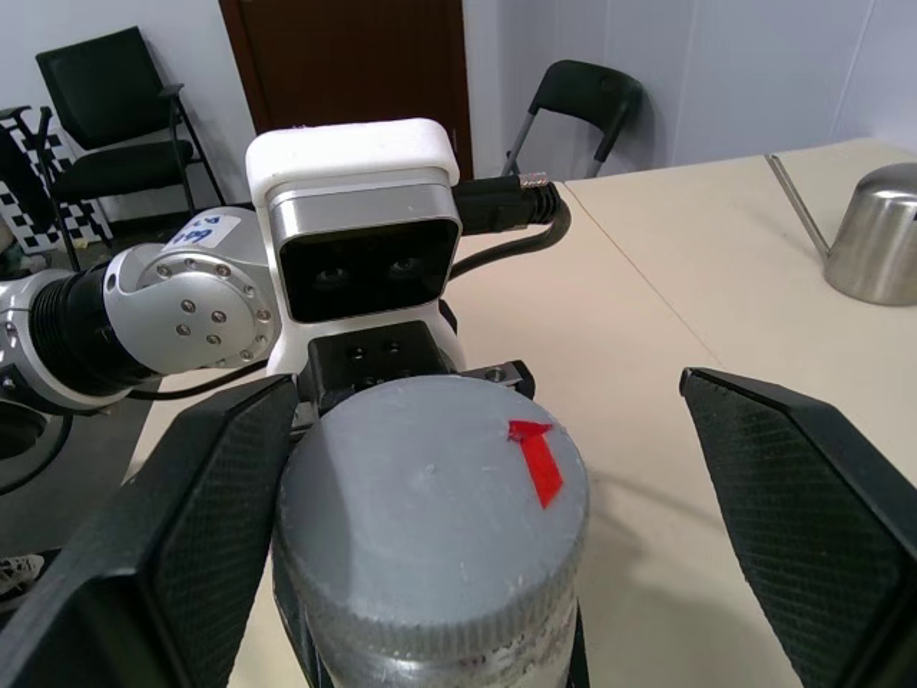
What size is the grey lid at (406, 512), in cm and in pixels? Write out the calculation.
Real span: about 4.6 cm
Opposite edges: (279, 493), (582, 539)
Apparent span = sqrt((582 - 279)^2 + (539 - 493)^2) = 306 px
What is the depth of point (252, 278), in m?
0.219
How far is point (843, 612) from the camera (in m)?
0.063
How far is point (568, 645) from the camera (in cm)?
9.4
